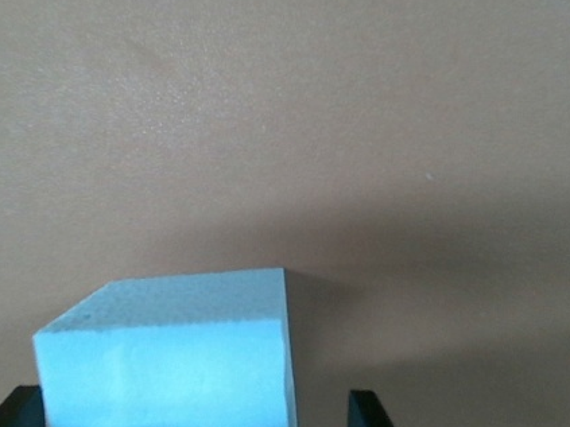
> which is nearer, the spot at column 421, row 406 or the blue block @ column 167, row 411
the blue block @ column 167, row 411
> which is nearer, the spot at column 99, row 332 or the spot at column 396, row 136
the spot at column 99, row 332
> How much distance separates the camera from the spot at column 24, row 84? A rough figure will do. Write numbers in words.
one hundred seventy-two millimetres
> How far away does the spot at column 166, row 177 sit from the point where this was shot? A rough figure will do. Write numbers in words.
one hundred seventy-five millimetres
> Please tell me the depth of the spot at column 26, row 222 as seen from the camera. A rough figure will do. Write numbers in words.
one hundred seventy-six millimetres
> Estimate the camera's range to the spot at column 301, row 147. A rough figure will do. Write numbers in words.
one hundred seventy-four millimetres
> What is the direct line distance between the spot at column 166, row 177 and the blue block @ column 167, row 411? A rough figure will do. Write numbers in words.
eighty-five millimetres
